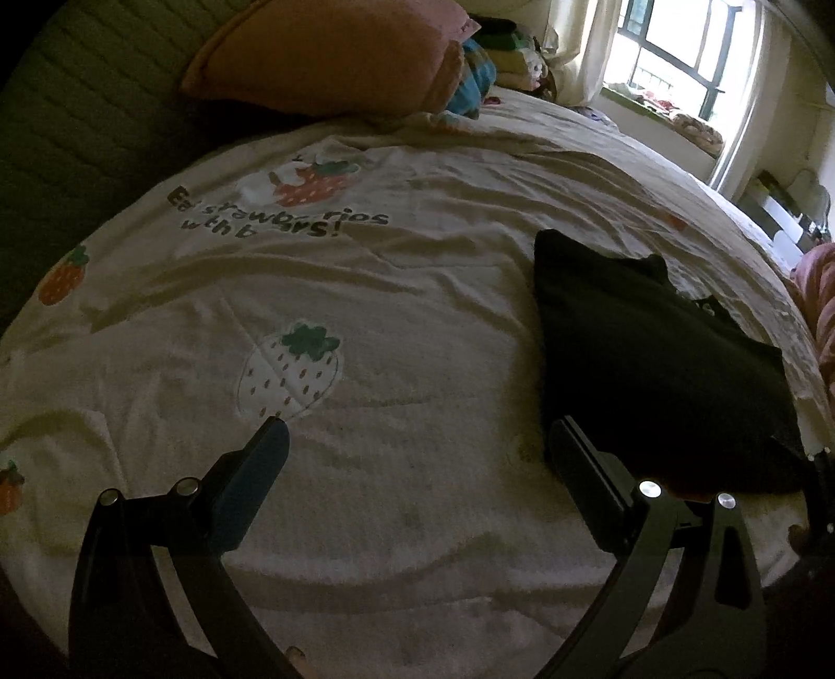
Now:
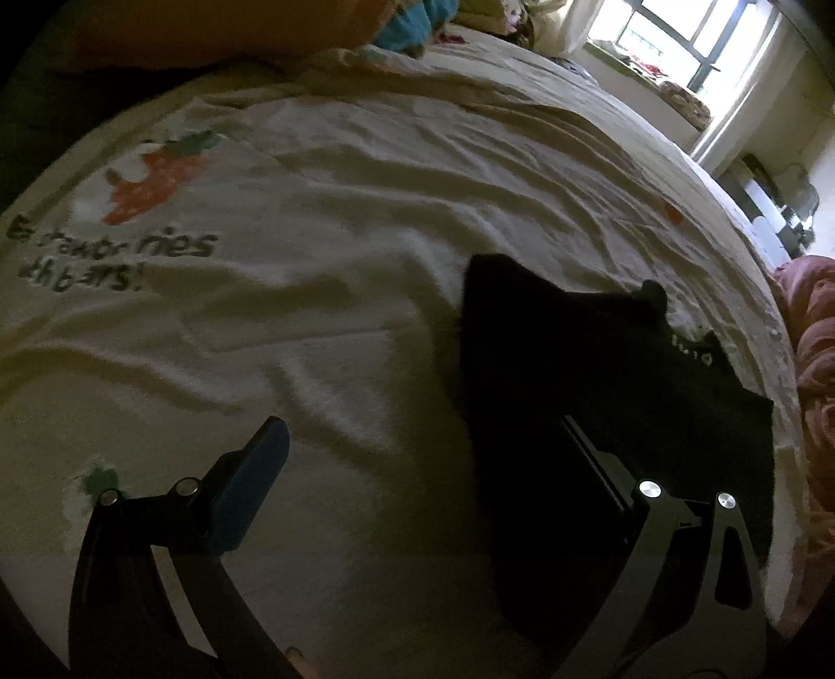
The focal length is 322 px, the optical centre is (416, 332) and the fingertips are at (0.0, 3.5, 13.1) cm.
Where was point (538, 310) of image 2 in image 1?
[577, 258]
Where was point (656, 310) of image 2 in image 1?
[656, 268]
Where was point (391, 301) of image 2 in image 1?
[496, 254]
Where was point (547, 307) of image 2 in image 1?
[585, 260]
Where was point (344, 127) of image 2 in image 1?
[442, 167]
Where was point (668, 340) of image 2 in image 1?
[672, 292]
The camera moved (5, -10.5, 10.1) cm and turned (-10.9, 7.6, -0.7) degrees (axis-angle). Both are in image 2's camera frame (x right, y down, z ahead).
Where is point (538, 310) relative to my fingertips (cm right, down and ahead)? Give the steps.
In image 1: (577, 258)
Lens distortion: too large to triangulate
Depth: about 16.0 cm
Right of the camera: about 6.4 cm
Down from the camera: about -1.2 cm
From the fingertips = (right, down, depth) - fingertips = (6.4, -1.2, 16.0) - (0.0, 3.5, 13.1) = (6.4, -4.7, 2.9) cm
If I closed now, would that point be between the fingertips? no
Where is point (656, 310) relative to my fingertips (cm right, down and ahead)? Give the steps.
In image 1: (656, 268)
Lens distortion: too large to triangulate
Depth: about 19.1 cm
Right of the camera: about 18.0 cm
Down from the camera: about -1.6 cm
From the fingertips = (right, down, depth) - fingertips = (18.0, -1.6, 19.1) - (0.0, 3.5, 13.1) = (18.0, -5.1, 6.0) cm
If I closed now, would that point be between the fingertips? no
